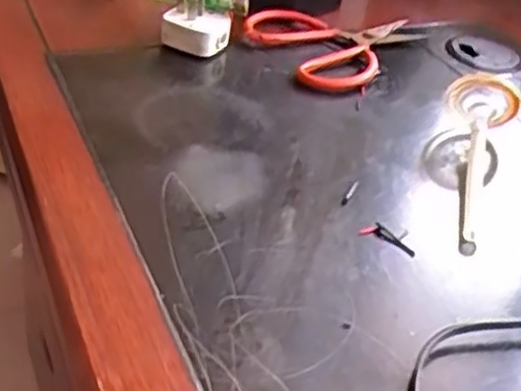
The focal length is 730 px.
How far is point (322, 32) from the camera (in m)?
0.589
